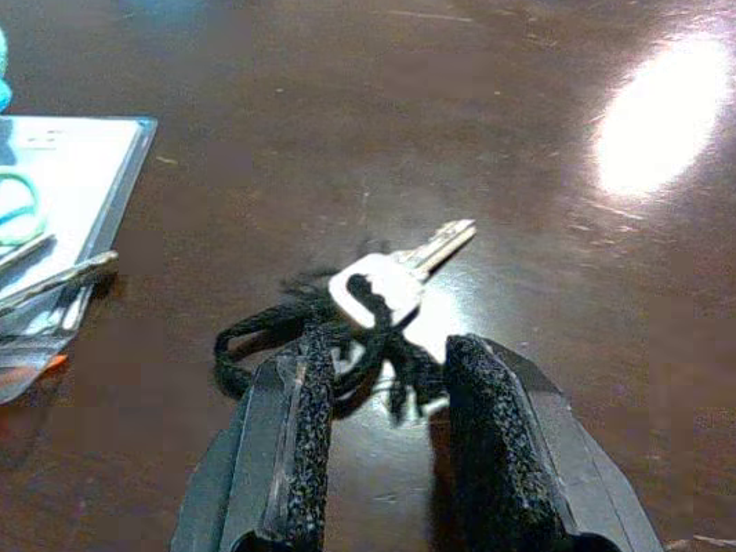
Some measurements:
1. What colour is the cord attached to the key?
The cord is black.
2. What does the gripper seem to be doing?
It seems to be reaching with open jaws to pick up the key by its cord.
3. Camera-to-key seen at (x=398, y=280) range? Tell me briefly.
Estimated at 0.152 metres.
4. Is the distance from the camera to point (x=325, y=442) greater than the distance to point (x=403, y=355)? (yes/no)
no
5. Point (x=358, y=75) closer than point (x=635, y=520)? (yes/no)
no
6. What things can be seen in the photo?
A key with a black cord, a clear plastic sleeve or tray with some items on it, and the gripper's two jaws are on or above a dark table.
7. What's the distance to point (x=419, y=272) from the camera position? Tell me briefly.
0.157 metres, roughly.
